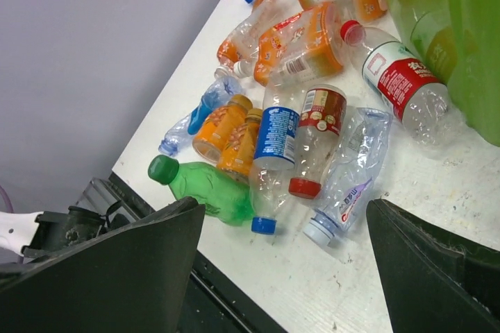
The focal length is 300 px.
- What's the horizontal offset of the blue cap seen at (262,223) from the tool tip in this view? Answer in cm.
= left 3
- How far do the fingertips need to slide left or right to match up with the blue label? Answer in cm.
= left 1
- Teleop check — nudging the hand 19 centimetres forward, would it still be short of the blue cap seen at (262,223)? True or false?
= False
- Would the gripper still be short of the blue label after advancing 50 centimetres in the direction it points? True or false?
= False
- fingertips to the green bottle seen at (195,180), forward component along the gripper's axis only? Answer in cm. Digits only.
= 13
